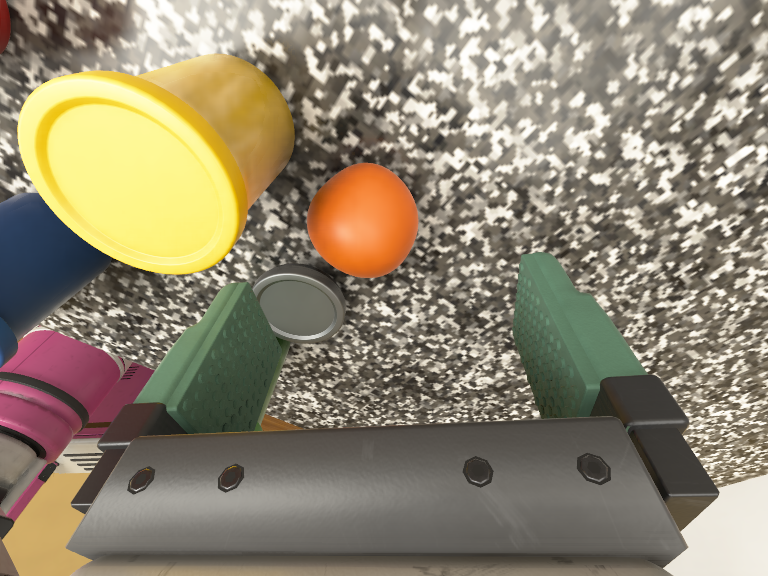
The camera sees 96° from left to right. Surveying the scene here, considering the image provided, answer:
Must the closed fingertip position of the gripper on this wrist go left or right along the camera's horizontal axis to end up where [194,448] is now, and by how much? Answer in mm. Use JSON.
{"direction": "left", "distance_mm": 38}

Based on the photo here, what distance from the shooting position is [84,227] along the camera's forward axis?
11.8cm

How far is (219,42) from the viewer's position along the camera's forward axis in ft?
0.505

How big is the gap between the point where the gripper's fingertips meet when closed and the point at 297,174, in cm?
10.3

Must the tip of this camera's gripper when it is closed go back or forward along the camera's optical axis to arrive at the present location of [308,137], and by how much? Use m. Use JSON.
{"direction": "forward", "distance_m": 0.046}

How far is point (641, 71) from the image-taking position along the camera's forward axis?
15.4 cm

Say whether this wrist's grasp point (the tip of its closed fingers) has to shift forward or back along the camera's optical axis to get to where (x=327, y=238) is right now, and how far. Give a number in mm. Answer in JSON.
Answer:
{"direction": "forward", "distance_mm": 23}

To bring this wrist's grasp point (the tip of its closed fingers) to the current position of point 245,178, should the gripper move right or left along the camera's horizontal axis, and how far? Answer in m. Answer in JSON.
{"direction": "left", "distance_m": 0.050}

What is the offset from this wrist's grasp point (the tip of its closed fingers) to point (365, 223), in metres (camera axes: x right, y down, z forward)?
(-0.009, -0.035, 0.018)

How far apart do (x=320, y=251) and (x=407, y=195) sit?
0.050 m

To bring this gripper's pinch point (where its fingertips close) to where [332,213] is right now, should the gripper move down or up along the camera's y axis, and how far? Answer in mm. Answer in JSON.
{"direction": "up", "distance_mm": 40}

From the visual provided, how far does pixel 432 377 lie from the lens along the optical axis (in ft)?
0.973

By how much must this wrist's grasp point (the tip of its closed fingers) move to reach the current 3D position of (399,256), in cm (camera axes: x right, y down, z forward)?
(0.7, -2.3, 3.4)

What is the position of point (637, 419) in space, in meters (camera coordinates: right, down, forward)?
(0.047, 0.024, 0.064)

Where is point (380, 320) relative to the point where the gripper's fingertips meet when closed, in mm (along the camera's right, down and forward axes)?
(-3, 16, 126)

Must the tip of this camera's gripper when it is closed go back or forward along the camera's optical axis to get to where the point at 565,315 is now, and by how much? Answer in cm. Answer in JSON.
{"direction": "back", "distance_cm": 4.2}

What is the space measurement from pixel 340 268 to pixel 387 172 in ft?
0.167

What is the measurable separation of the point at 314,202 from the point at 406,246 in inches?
1.89

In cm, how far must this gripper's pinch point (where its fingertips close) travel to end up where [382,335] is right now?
13.9

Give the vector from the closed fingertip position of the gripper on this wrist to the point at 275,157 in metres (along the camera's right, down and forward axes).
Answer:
(-0.048, -0.065, 0.021)
